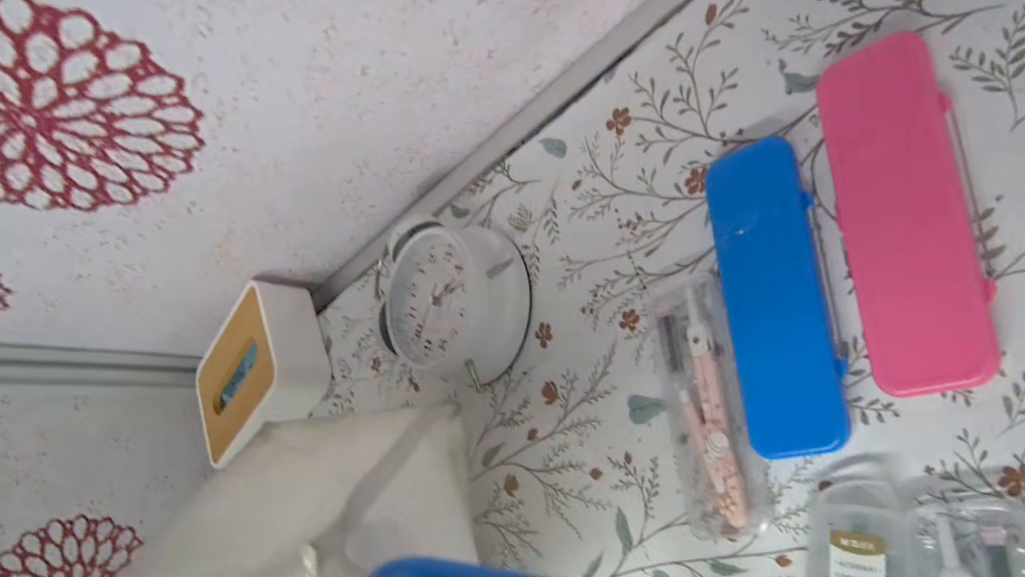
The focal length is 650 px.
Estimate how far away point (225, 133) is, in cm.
49.3
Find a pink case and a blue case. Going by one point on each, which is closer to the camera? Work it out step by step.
Pink case: pixel (924, 288), depth: about 29.8 cm
Blue case: pixel (789, 364), depth: about 34.0 cm
Comparison: 29.8 < 34.0
Closer: pink case
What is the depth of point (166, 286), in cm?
66.5
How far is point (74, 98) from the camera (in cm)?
43.0
